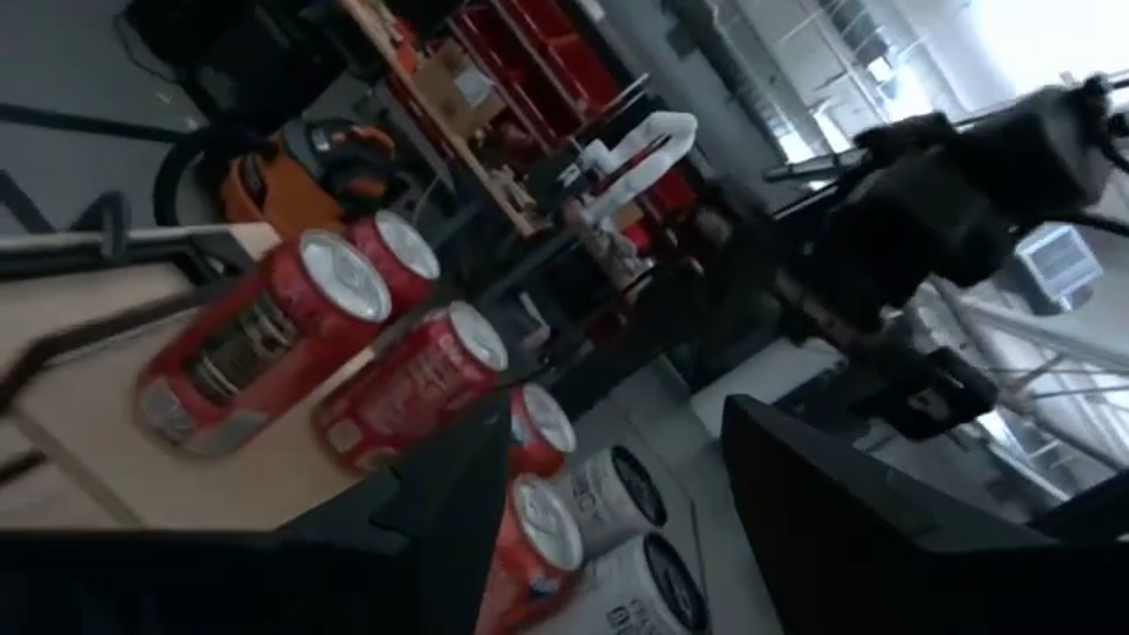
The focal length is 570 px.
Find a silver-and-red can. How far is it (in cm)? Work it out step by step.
Position in the image: (413, 388)
Opposite edges: (332, 449), (492, 327)
Apparent size = √((492 − 332)² + (449 − 327)²) = 201 px
Physical size ≈ 12.8 cm
Depth = focal length × physical size / apparent size = 570 × 12.8 / 201 = 36.3 cm
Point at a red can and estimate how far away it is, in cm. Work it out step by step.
Position in the image: (265, 344)
Opposite edges: (161, 435), (365, 258)
Apparent size = √((365 − 161)² + (435 − 258)²) = 270 px
Physical size ≈ 12.8 cm
Depth = focal length × physical size / apparent size = 570 × 12.8 / 270 = 27.0 cm
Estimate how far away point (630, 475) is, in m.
0.341
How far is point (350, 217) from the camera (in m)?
2.020
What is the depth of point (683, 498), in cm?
447.2
